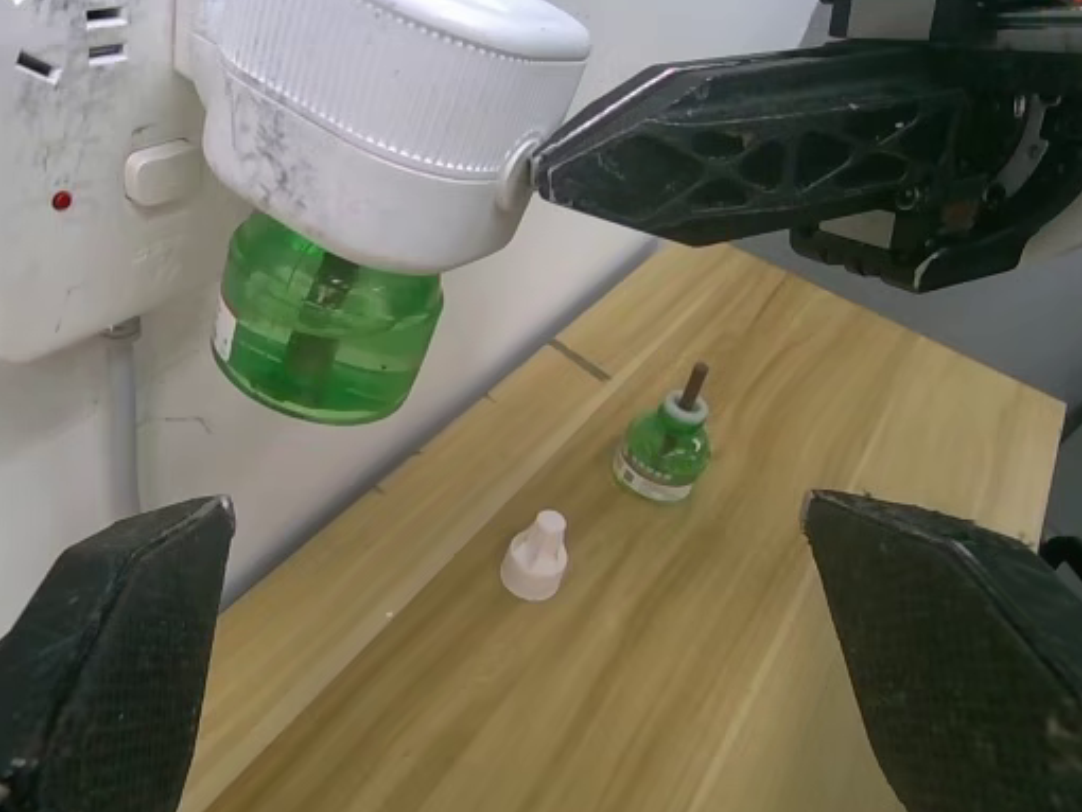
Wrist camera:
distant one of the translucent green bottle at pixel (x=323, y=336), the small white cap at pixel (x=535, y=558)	The small white cap
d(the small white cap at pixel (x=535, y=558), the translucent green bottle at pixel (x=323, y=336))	222 mm
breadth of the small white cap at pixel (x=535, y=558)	24 mm
